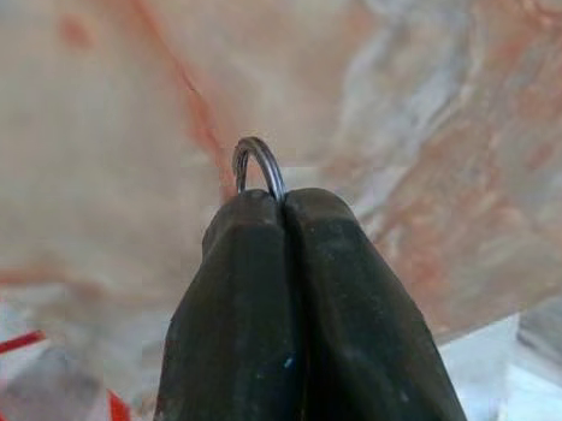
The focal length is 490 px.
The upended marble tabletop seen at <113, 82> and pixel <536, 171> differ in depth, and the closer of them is the upended marble tabletop seen at <113, 82>.
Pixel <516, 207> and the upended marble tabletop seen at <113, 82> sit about 32.4 centimeters from each other.
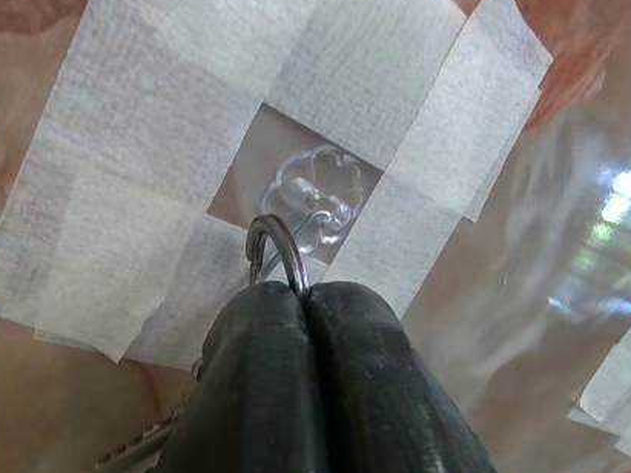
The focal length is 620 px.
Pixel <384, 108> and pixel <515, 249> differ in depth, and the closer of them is pixel <384, 108>.
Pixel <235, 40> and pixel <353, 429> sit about 7.0 centimeters from each other.
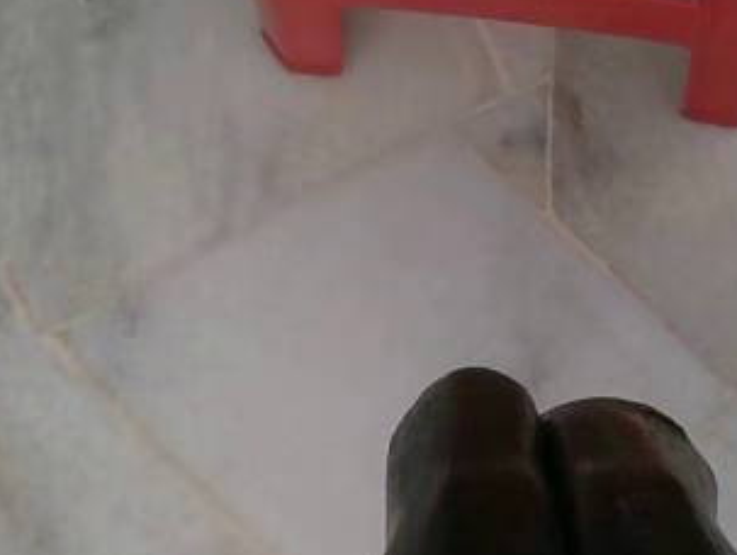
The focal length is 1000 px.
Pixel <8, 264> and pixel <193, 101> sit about 16.5 centimeters from each other.
